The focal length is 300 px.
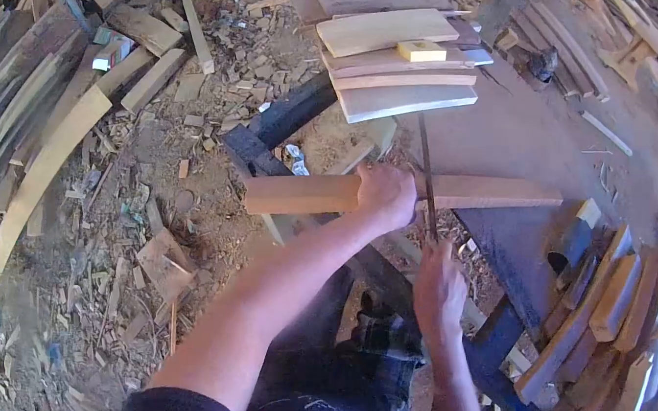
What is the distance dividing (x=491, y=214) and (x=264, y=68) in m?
1.40

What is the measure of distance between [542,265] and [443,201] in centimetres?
21.4

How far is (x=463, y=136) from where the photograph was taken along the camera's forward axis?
1.671ft

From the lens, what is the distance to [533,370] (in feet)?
1.09

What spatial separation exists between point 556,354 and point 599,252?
0.718 ft

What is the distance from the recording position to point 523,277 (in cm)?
40.8

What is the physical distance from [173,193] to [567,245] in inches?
52.97

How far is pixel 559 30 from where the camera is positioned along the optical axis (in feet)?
5.10

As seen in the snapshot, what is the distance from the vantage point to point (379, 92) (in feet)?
1.61

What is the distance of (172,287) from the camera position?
1002mm

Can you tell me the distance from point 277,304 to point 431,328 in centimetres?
19.6

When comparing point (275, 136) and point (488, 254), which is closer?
point (488, 254)

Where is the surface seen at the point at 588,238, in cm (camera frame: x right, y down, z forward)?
(48.8, 4.7, 40.8)

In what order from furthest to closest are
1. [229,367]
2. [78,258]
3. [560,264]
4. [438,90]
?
[78,258], [438,90], [560,264], [229,367]

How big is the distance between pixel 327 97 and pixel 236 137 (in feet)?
0.61

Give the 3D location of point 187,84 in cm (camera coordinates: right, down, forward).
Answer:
(-75.7, -66.8, 140.3)

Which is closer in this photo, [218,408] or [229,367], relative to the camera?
[218,408]

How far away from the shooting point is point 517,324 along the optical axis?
39.3 cm

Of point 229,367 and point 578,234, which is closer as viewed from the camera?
point 229,367

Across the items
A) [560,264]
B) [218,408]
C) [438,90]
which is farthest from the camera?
[438,90]

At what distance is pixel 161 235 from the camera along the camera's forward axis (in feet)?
3.65

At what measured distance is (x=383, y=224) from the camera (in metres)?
0.37

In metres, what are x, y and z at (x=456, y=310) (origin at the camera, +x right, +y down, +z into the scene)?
(0.163, 0.131, 0.342)
